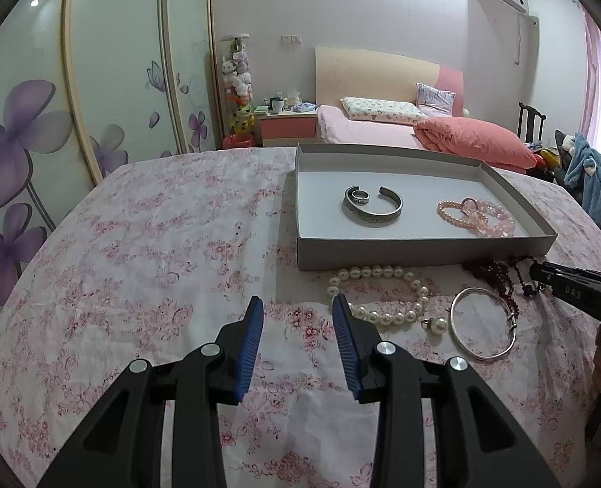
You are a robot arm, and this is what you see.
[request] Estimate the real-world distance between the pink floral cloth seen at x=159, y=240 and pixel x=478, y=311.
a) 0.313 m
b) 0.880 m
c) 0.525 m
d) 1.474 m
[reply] a
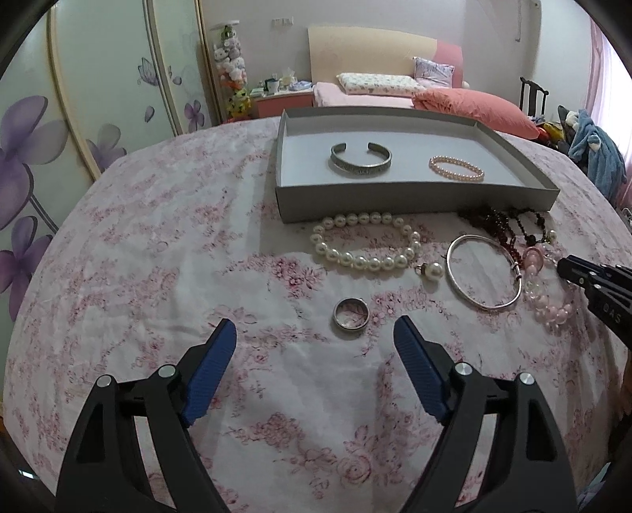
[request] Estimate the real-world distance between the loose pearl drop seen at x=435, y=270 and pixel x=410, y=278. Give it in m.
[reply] 0.017 m.
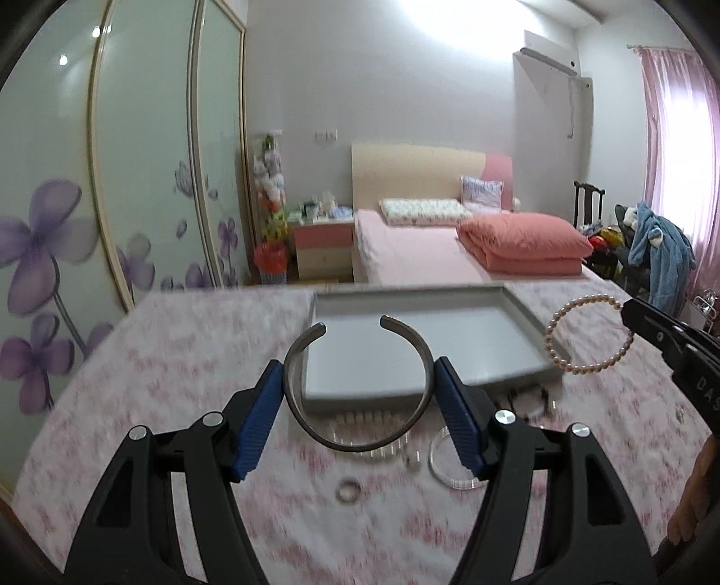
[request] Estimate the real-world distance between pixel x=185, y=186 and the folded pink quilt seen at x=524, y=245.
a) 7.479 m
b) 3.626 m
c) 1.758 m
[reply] c
